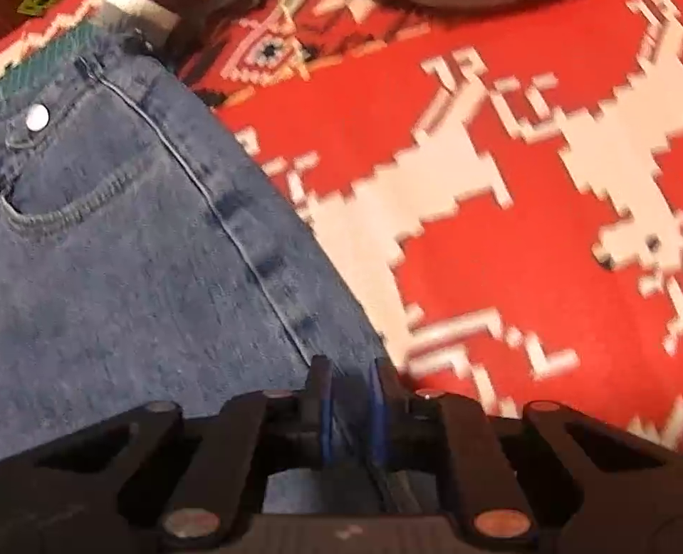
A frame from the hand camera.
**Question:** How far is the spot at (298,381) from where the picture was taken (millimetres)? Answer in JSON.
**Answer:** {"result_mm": 186}

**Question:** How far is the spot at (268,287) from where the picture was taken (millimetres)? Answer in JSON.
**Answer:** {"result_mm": 201}

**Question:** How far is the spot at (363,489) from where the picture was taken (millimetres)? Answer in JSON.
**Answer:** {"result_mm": 156}

